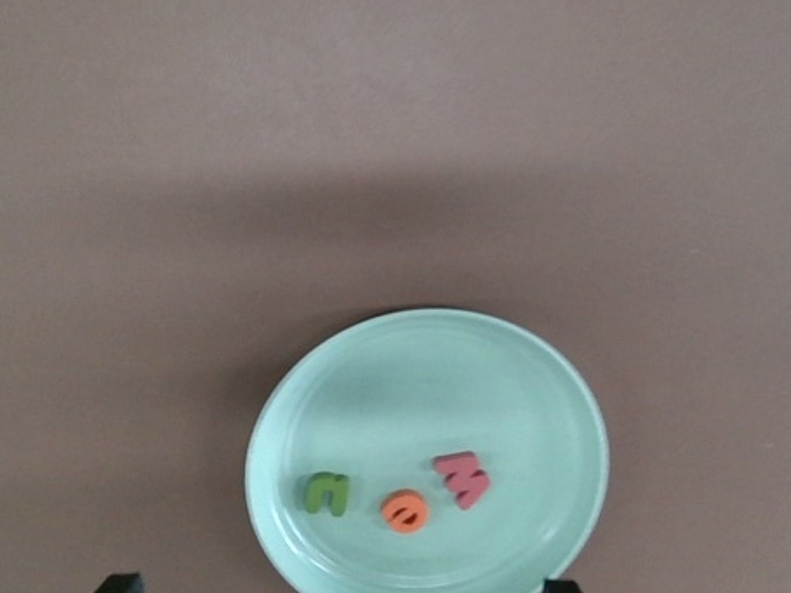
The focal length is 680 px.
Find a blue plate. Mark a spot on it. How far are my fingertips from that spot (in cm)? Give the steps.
Where the fingertips would meet: at (349, 592), depth ~ 16.4 cm
Blue plate: at (414, 386), depth ~ 37.6 cm
Forward = object depth - fingertip depth = 37.6 - 16.4 = 21.2 cm
Right of the fingertips ~ 2.2 cm
Down from the fingertips ~ -3.8 cm
Distance = sqrt(forward**2 + right**2 + down**2) = sqrt(21.2**2 + 2.2**2 + (-3.8)**2) = 21.6 cm
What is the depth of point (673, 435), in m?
0.399
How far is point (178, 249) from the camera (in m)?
0.350
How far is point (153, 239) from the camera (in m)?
0.348
